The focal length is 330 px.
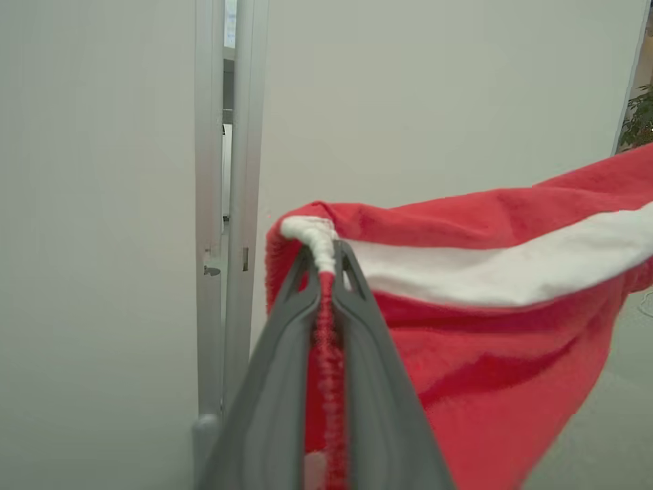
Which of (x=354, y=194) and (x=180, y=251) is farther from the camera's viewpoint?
(x=354, y=194)

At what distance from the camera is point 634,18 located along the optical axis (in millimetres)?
716

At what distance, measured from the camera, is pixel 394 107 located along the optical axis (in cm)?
51.4

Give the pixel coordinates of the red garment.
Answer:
(491,340)

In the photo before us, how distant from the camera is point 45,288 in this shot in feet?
1.145

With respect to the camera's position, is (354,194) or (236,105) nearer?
(236,105)

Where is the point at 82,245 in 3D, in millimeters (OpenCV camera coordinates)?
(-272, 0, 356)

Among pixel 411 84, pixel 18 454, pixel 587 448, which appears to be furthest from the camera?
pixel 411 84

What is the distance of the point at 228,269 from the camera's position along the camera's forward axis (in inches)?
17.80

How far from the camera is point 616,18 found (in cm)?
71.5

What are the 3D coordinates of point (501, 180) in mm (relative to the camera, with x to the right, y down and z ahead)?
(359, -134, 687)

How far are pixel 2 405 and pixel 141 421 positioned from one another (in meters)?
0.160

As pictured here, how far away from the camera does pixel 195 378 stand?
0.470 meters

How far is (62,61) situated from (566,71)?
895 mm

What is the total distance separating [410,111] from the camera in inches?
20.93

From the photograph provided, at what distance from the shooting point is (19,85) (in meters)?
0.291

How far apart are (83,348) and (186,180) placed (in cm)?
23.8

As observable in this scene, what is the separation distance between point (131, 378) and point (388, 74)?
55.6 cm
